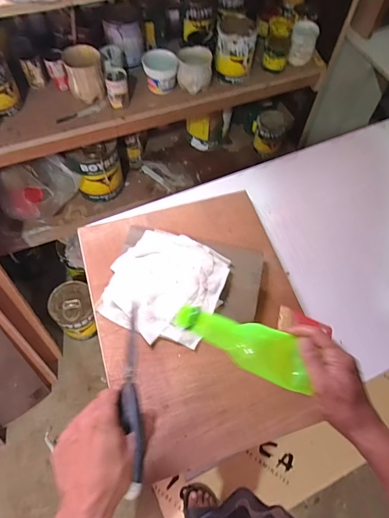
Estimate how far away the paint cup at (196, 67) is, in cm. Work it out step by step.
Edges: (195, 46), (195, 94)
Actual span: about 13.2 cm
Span in the image = 94 - 46 = 48 px
Focal length: about 370 px
Depth = focal length * actual span / span in the image = 370 * 13.2 / 48 = 101.8 cm
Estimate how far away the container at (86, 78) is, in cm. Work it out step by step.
Edges: (76, 44), (91, 104)
Actual span: about 16.0 cm
Span in the image = sqrt((91 - 76)^2 + (104 - 44)^2) = 62 px
Depth = focal length * actual span / span in the image = 370 * 16.0 / 62 = 95.5 cm
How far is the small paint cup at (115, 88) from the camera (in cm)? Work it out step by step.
Edges: (114, 67), (118, 109)
Actual span: about 11.1 cm
Span in the image = sqrt((118 - 114)^2 + (109 - 67)^2) = 42 px
Depth = focal length * actual span / span in the image = 370 * 11.1 / 42 = 97.8 cm
